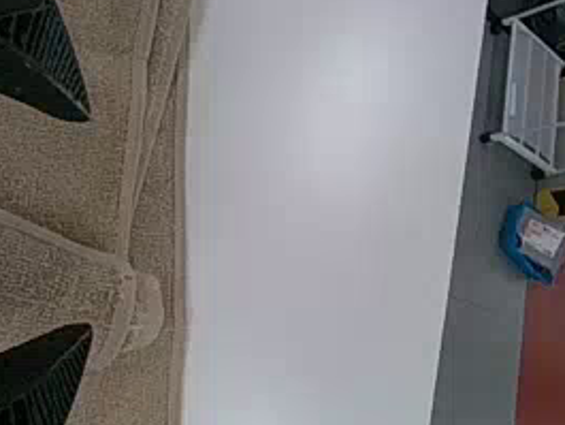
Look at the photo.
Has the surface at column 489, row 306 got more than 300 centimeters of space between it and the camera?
no
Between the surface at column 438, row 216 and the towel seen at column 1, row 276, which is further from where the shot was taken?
the surface at column 438, row 216
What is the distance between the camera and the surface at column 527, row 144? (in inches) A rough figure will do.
about 76 inches
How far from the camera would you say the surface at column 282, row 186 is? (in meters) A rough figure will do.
about 0.33 meters
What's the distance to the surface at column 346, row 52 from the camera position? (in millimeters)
about 372 millimeters
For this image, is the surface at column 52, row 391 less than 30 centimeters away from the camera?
yes
